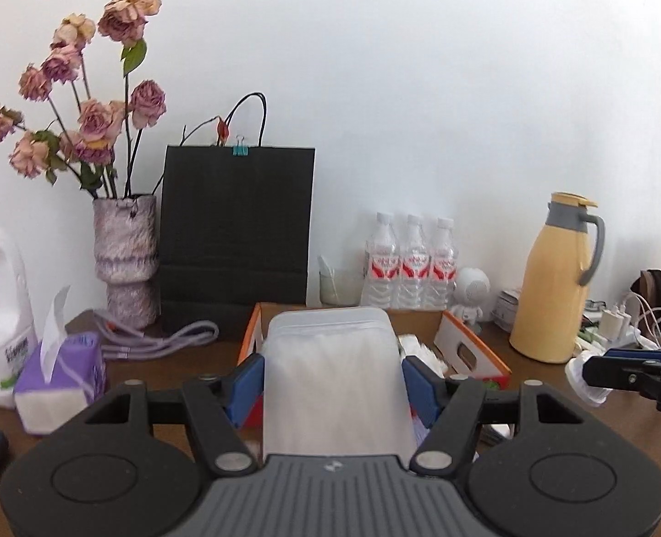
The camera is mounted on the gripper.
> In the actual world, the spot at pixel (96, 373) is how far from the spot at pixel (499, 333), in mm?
Roughly 725 millimetres.
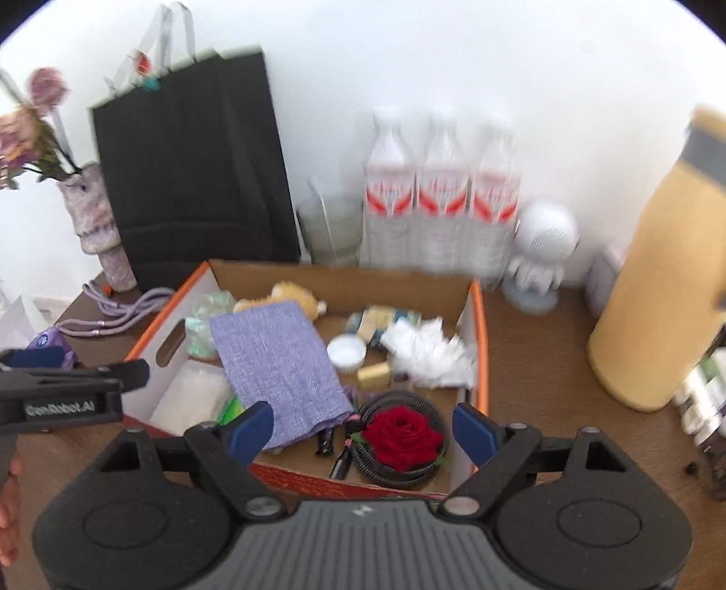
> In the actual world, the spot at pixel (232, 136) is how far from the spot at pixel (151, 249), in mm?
Roughly 228 millimetres.
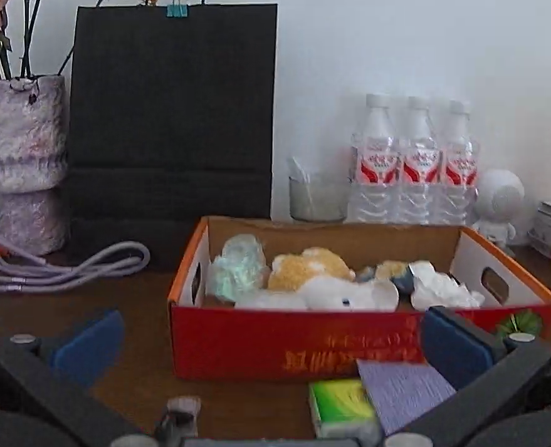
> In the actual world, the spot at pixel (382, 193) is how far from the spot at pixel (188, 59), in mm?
Roughly 305 millimetres.
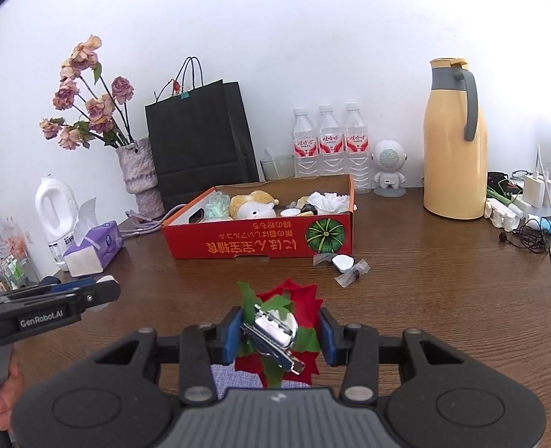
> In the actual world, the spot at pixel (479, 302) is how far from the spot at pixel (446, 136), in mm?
Roughly 305 millimetres.
